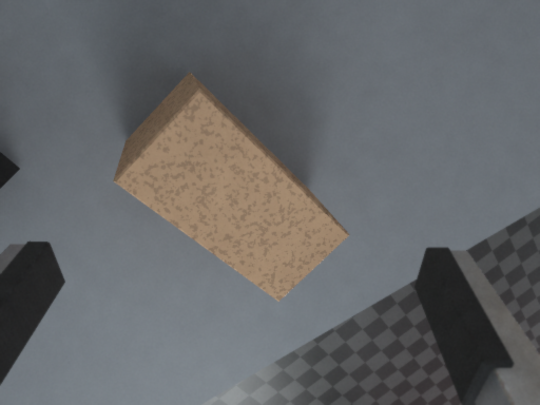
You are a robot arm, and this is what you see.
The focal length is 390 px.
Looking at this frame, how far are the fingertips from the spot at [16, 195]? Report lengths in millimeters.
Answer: roughly 133mm
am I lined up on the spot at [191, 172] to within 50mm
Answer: yes
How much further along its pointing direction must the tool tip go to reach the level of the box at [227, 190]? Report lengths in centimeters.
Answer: roughly 4.2cm
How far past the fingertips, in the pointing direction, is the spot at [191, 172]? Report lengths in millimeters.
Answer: roughly 40mm
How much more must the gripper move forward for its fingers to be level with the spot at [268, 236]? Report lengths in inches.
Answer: roughly 1.7in
